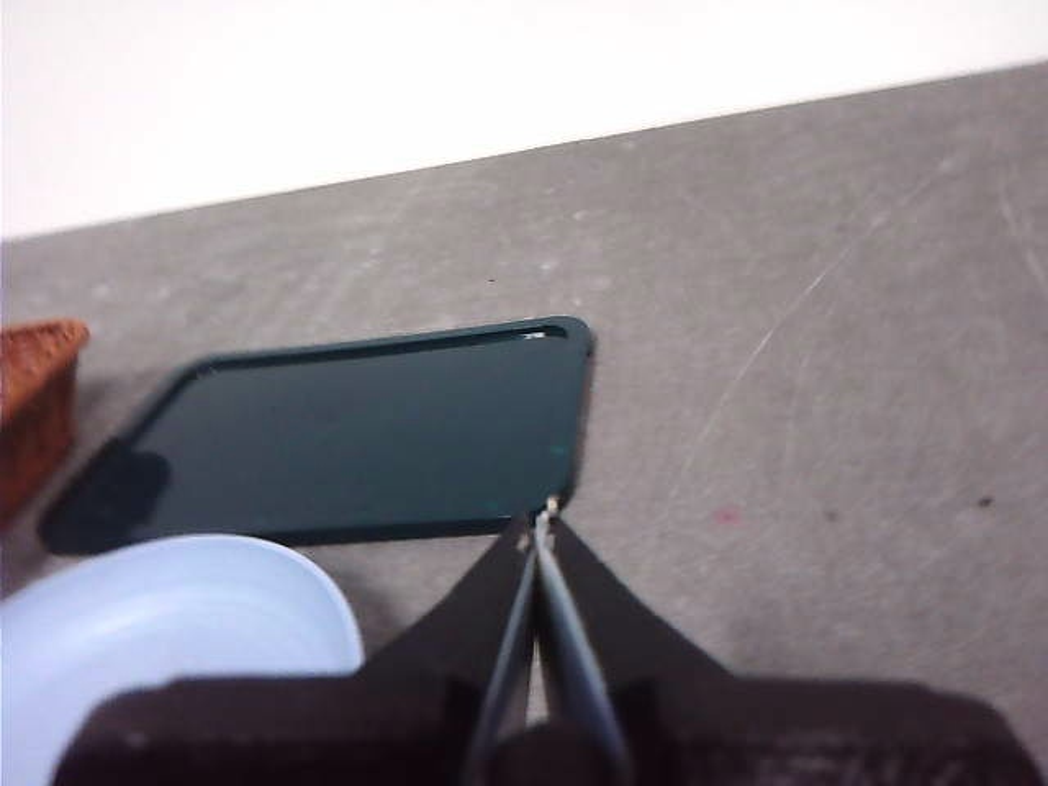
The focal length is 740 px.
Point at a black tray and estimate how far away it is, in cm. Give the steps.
Location: (344, 431)
Opposite edges: (75, 477), (584, 418)
Span in pixels = √((584 - 75)² + (477 - 418)²) = 512 px
Actual span ≈ 27.1 cm
Depth = focal length × actual span / span in pixels = 740 × 27.1 / 512 = 39.2 cm
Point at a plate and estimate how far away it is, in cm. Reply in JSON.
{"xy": [166, 616], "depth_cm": 30.1}
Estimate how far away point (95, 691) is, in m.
0.28
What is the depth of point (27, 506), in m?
0.39
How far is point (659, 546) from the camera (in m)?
0.28
